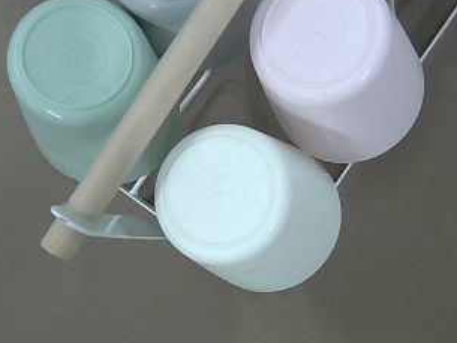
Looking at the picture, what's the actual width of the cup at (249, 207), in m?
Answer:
approximately 0.06 m
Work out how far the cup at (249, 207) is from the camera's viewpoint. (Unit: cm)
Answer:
approximately 27 cm
